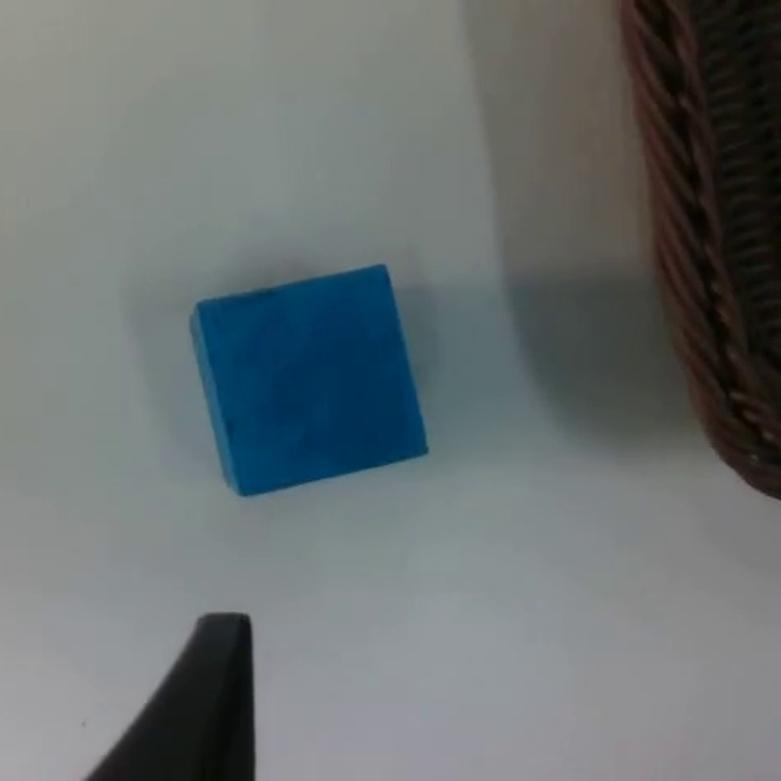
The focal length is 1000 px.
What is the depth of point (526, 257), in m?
0.301
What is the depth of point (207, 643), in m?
0.105
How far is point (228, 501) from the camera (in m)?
0.285
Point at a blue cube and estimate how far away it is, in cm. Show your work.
Pixel: (309, 378)
Edges: (286, 285), (329, 477)
Size in the image = √((329 − 286)² + (477 − 285)²) = 197 px
Real size ≈ 4.7 cm
Depth = focal length × real size ÷ size in the image = 1000 × 4.7 ÷ 197 = 23.9 cm
